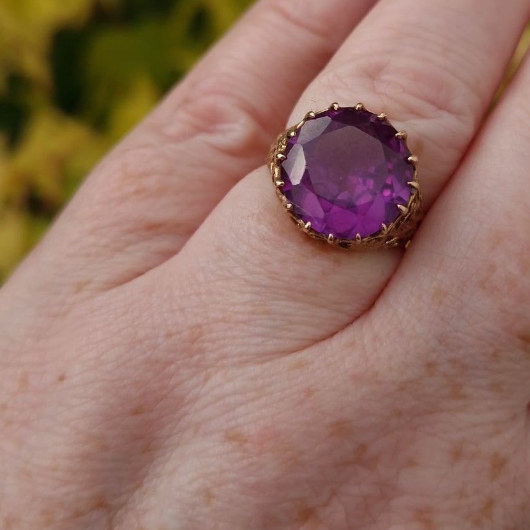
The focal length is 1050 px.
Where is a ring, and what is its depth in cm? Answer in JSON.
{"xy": [348, 179], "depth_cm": 12.0}
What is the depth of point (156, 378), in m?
0.122
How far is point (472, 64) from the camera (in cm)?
13.5
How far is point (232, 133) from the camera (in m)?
0.142
